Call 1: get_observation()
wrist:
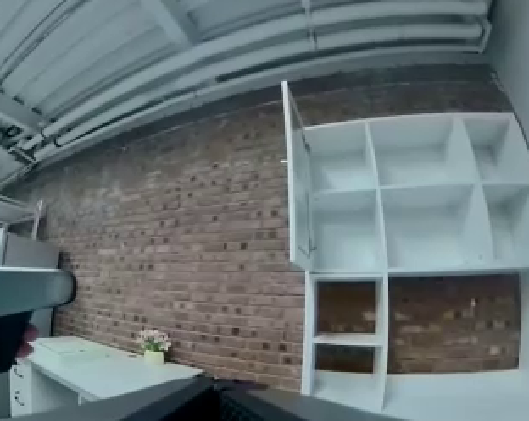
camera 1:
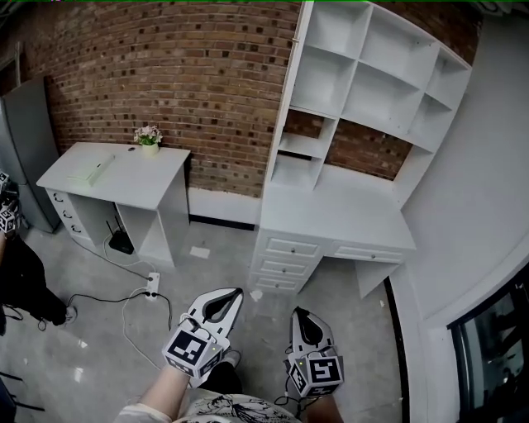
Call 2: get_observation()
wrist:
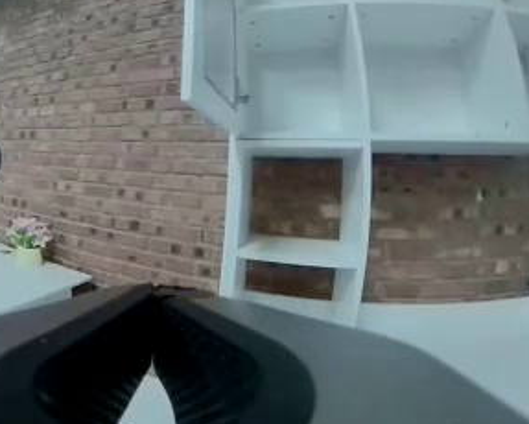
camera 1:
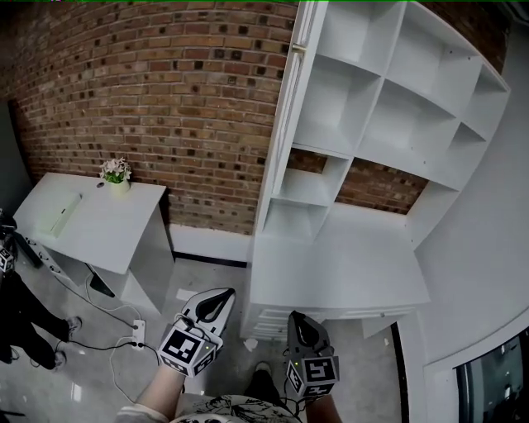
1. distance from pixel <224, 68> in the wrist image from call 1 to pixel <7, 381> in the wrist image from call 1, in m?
2.79 metres
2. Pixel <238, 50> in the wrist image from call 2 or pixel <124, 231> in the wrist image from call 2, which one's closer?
pixel <238, 50> in the wrist image from call 2
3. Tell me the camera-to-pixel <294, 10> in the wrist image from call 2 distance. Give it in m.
0.59 metres
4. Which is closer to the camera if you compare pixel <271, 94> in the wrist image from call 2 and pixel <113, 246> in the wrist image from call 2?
pixel <271, 94> in the wrist image from call 2
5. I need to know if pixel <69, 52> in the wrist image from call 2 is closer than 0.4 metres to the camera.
no
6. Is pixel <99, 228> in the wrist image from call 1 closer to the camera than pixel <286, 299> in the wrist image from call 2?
no
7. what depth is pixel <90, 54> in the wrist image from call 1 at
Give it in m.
1.64 metres
